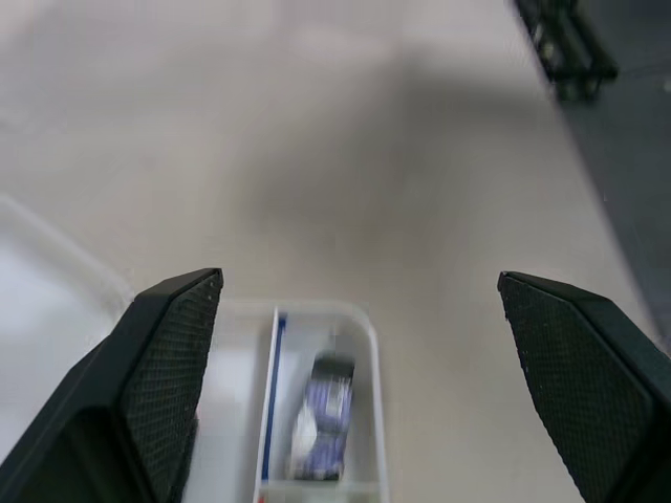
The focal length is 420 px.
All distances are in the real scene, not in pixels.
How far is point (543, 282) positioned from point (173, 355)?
7.5 cm

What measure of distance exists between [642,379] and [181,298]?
0.075 meters

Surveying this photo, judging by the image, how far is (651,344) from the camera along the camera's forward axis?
0.064 metres

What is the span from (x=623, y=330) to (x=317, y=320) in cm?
13.4

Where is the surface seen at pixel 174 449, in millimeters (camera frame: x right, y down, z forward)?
(-28, 34, 71)

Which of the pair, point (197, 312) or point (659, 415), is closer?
point (659, 415)

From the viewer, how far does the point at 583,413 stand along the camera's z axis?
6.9 centimetres

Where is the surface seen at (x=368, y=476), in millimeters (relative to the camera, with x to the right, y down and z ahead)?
(13, 83, 153)

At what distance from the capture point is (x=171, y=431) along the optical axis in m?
0.070

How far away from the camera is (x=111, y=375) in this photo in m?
0.058

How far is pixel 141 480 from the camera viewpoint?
61 mm

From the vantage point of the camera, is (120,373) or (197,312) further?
(197,312)

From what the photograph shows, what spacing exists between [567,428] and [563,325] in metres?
0.019

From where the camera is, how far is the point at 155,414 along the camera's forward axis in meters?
0.064

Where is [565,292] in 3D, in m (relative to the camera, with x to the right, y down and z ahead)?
(0.044, 0.008, 0.078)

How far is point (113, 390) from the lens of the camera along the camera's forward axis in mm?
56

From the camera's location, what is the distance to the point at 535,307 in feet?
0.282

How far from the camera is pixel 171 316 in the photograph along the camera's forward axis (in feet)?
0.233

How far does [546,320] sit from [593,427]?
21mm
